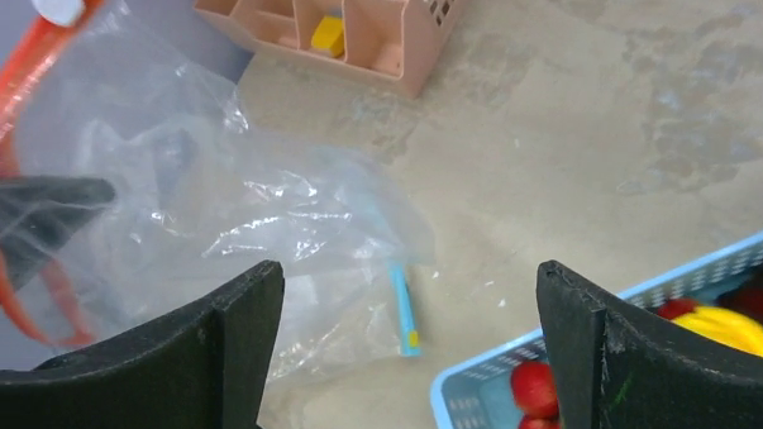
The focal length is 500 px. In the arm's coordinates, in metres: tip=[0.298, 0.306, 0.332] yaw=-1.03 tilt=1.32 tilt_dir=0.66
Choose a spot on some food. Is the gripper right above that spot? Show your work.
Food: pixel (533, 386)
Where the gripper would land: (570, 372)
Offset right in the picture ≈ -0.016 m
Offset up in the picture ≈ -0.016 m
Picture right, in the arm's axes = (cos(yaw), sin(yaw)) = (cos(-1.03), sin(-1.03)) = (0.515, -0.857)
Picture up, in the arm's axes = (-sin(yaw), cos(yaw)) = (0.857, 0.515)
Move = offset right × picture right + offset up × picture up = -0.016 × (0.515, -0.857) + (-0.016) × (0.857, 0.515) = (-0.022, 0.005) m
New position = tip + move = (0.298, 0.306) + (-0.022, 0.005) = (0.276, 0.311) m
Length of the move = √((-0.022)² + 0.005²) = 0.023 m
Lined up (within 0.02 m)? 0.023 ≥ 0.02, so no
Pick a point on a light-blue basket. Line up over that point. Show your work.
Light-blue basket: pixel (476, 414)
Where the gripper would land: (570, 372)
Offset right in the picture ≈ -0.073 m
Offset up in the picture ≈ -0.032 m
Picture right, in the arm's axes = (cos(yaw), sin(yaw)) = (cos(-1.03), sin(-1.03)) = (0.515, -0.857)
Picture up, in the arm's axes = (-sin(yaw), cos(yaw)) = (0.857, 0.515)
Move = offset right × picture right + offset up × picture up = -0.073 × (0.515, -0.857) + (-0.032) × (0.857, 0.515) = (-0.065, 0.046) m
New position = tip + move = (0.298, 0.306) + (-0.065, 0.046) = (0.233, 0.352) m
Length of the move = √((-0.065)² + 0.046²) = 0.080 m
Lined up before moving (within 0.02 m)? 0.080 ≥ 0.02, so no
